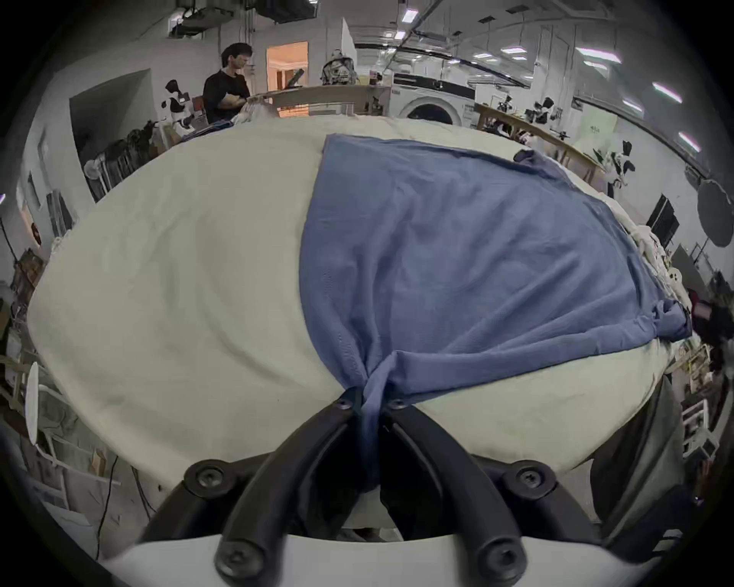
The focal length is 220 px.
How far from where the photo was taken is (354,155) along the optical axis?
27.2 cm

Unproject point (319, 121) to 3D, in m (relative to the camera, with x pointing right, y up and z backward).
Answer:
(-0.151, 0.538, -0.530)

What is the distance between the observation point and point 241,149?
0.32 meters

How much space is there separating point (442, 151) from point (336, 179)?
0.800 ft

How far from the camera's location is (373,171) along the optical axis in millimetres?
246

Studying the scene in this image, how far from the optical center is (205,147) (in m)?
0.39

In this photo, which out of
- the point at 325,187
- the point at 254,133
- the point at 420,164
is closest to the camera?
the point at 325,187

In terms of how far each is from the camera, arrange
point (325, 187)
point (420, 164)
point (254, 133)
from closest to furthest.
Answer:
1. point (325, 187)
2. point (420, 164)
3. point (254, 133)

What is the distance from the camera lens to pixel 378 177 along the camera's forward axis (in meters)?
0.24

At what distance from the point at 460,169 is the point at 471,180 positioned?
0.118ft

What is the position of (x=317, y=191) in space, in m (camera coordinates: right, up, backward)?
(-0.053, 0.110, -0.213)

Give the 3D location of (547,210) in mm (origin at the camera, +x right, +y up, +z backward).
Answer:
(288, 135, -254)

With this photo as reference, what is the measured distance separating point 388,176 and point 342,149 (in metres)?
0.11

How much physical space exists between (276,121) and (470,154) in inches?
27.42

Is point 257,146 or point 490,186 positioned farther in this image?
point 257,146

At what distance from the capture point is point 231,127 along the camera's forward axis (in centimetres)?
61.6

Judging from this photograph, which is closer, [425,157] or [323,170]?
[323,170]

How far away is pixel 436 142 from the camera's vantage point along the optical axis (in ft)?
1.31

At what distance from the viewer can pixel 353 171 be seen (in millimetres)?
242

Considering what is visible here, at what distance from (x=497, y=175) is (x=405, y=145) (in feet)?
0.57

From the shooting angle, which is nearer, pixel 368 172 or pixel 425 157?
pixel 368 172

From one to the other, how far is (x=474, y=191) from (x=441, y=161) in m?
0.10

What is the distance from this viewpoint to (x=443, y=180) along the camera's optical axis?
0.25 meters
